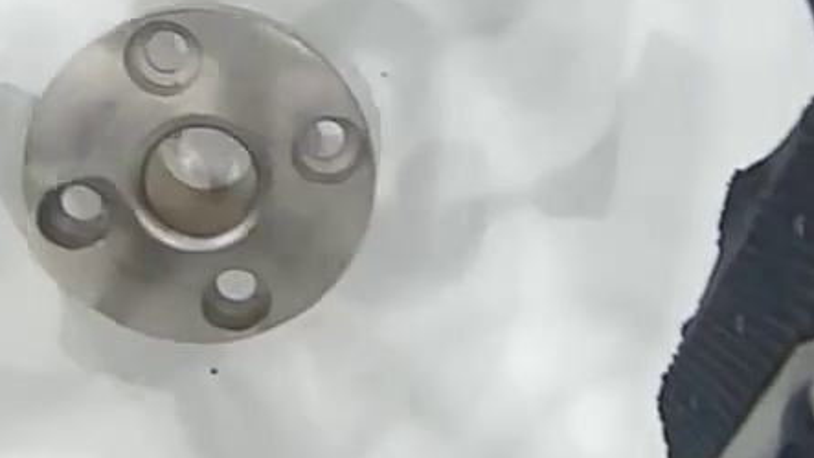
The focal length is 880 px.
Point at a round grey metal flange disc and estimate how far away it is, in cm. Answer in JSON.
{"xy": [199, 159], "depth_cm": 13.7}
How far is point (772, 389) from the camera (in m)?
0.079
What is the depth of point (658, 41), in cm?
16.3
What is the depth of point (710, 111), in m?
0.167
